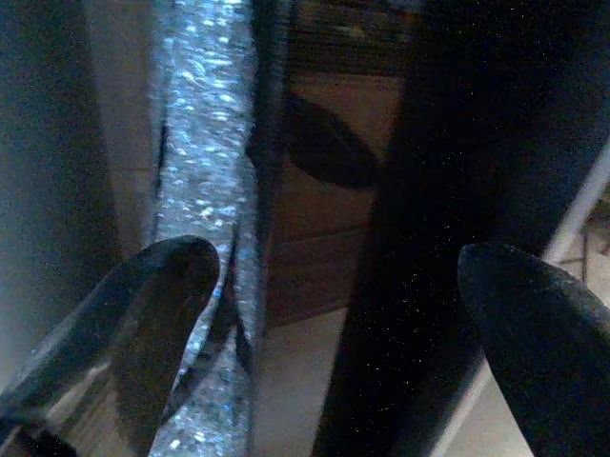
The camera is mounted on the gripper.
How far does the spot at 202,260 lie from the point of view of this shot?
around 3.8 in
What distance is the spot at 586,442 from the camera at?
around 2.4 in
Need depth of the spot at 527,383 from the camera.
around 2.8 in
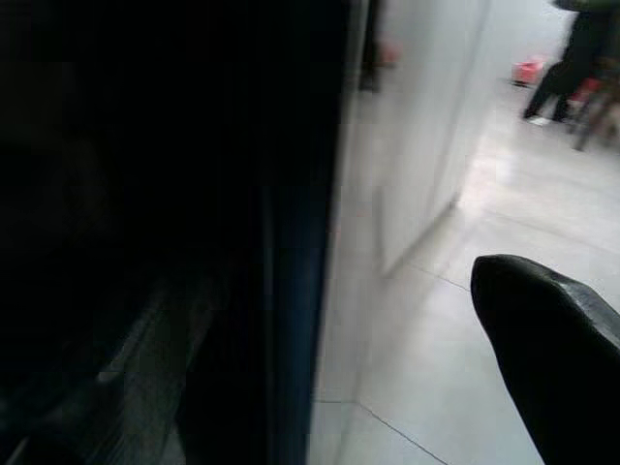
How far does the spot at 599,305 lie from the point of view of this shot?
around 2.8 in
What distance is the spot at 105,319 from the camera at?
around 2.4 in
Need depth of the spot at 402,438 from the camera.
around 32.7 in
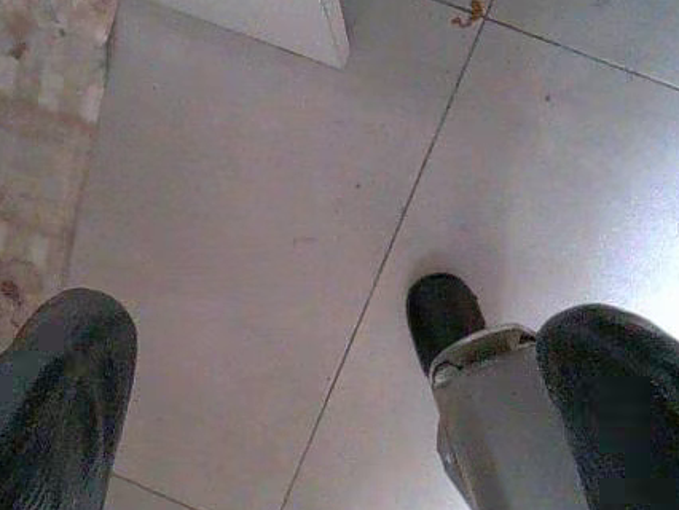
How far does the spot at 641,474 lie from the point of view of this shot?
around 3.1 in
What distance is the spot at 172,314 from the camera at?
around 26.7 in
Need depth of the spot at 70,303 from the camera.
around 3.6 in
